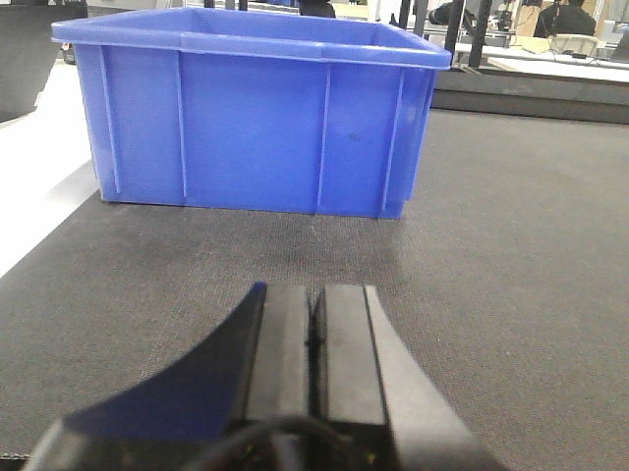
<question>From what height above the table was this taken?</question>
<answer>212 mm</answer>
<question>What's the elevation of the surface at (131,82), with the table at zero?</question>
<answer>127 mm</answer>
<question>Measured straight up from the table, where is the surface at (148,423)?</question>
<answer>160 mm</answer>
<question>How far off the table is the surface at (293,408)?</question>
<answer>156 mm</answer>
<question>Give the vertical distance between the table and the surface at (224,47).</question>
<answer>164 mm</answer>
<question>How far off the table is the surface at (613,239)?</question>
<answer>0 mm</answer>
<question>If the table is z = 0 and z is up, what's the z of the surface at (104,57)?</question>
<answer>147 mm</answer>
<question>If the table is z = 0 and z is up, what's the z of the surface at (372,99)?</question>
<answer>126 mm</answer>
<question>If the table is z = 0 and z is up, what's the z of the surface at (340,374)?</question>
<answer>154 mm</answer>
